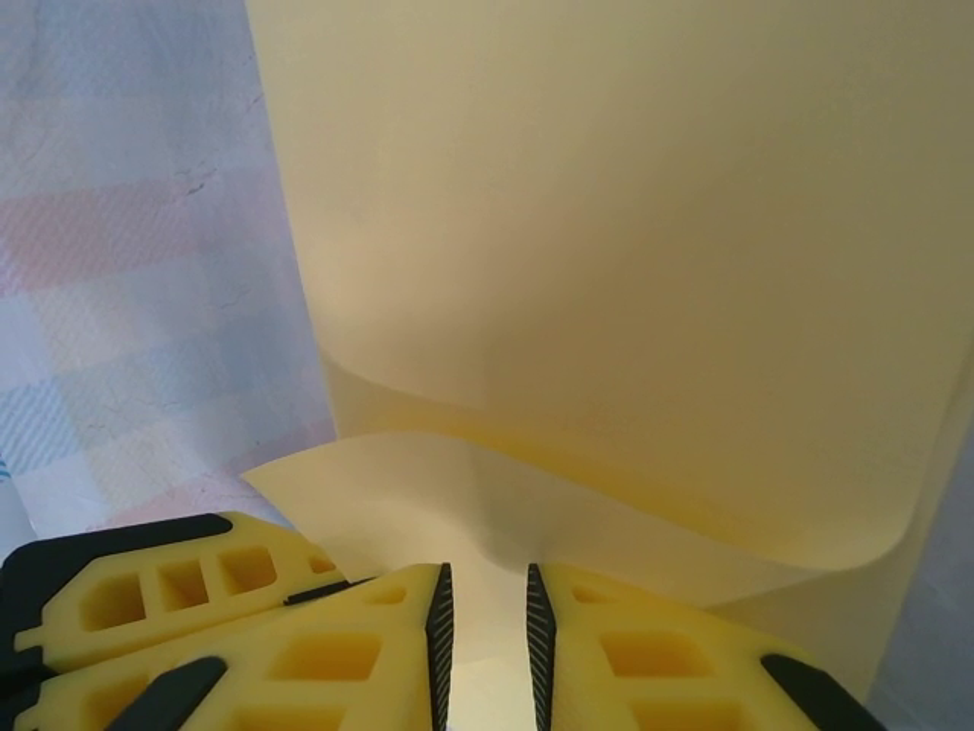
* **fingertip distance (the yellow sheet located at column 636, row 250):** 56 mm.
